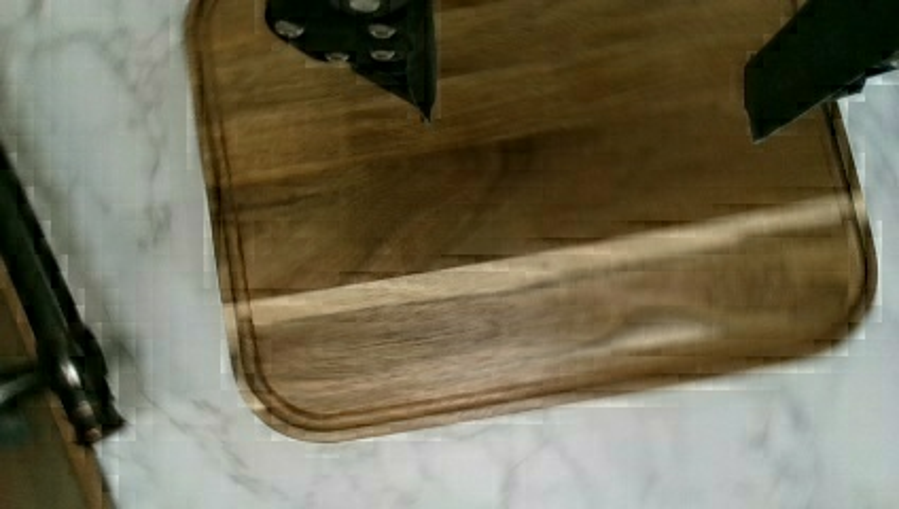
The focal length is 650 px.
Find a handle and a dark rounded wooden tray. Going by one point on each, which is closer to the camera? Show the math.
Handle: at (49, 319), depth: about 31.6 cm
Dark rounded wooden tray: at (531, 287), depth: about 39.2 cm
Compare the depths: 31.6 < 39.2
Closer: handle
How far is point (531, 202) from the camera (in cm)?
40.0
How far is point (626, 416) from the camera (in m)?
0.398
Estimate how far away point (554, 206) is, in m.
0.400
